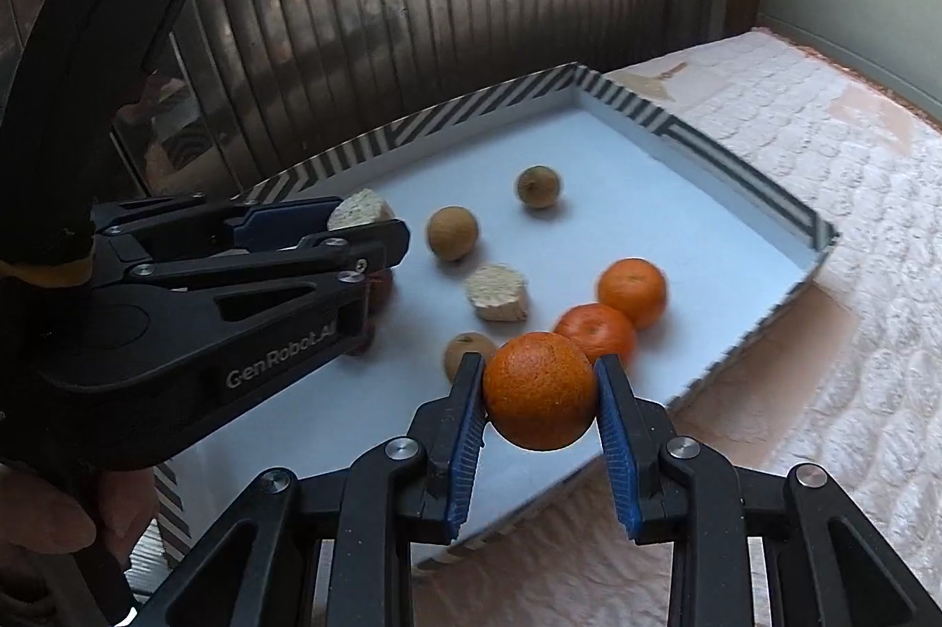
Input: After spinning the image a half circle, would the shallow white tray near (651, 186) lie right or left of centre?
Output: Left.
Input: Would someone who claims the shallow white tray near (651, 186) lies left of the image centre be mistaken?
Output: Yes.
